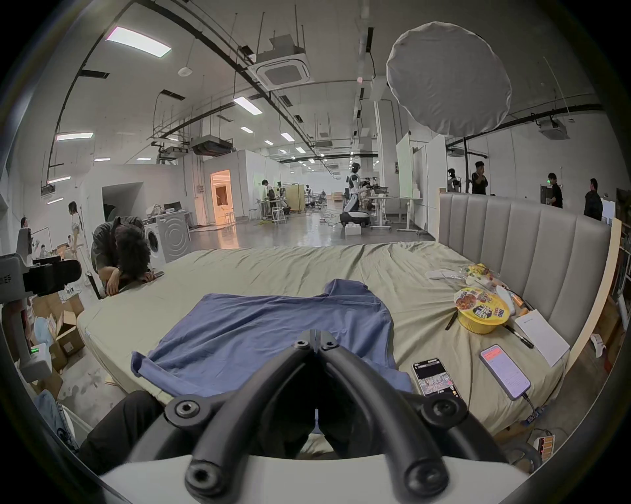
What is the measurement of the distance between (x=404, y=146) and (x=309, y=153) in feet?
14.312

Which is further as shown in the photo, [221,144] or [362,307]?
[221,144]

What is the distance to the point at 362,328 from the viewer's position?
0.450 m

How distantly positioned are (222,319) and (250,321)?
9.2 centimetres

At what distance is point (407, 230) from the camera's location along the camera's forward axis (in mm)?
3652

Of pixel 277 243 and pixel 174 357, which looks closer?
pixel 174 357

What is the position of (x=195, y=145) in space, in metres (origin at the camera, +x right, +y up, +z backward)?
(-4.360, 3.863, -5.125)

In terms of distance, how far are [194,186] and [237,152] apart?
2188mm

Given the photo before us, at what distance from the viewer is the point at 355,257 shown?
38.58 inches

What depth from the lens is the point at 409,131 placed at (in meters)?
4.769

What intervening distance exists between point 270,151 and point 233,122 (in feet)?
6.734

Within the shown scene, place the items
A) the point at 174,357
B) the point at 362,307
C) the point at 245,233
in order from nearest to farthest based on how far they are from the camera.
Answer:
the point at 174,357 → the point at 362,307 → the point at 245,233

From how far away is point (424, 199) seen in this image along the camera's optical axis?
3253 mm

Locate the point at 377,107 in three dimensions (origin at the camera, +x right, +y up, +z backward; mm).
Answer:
(2010, 4738, -4699)

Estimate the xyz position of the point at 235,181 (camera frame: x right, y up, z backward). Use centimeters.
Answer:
(-312.6, 276.8, -654.7)

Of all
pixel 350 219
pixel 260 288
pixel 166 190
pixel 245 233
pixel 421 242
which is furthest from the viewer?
pixel 166 190

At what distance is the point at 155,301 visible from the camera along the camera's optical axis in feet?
1.971

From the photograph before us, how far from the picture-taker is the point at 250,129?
6.321 m

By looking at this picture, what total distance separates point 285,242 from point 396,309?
318.0 cm

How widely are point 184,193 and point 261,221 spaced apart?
3.743 metres

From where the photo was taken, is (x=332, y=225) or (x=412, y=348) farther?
(x=332, y=225)

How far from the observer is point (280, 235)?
13.741 ft

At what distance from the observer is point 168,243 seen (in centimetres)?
216.9
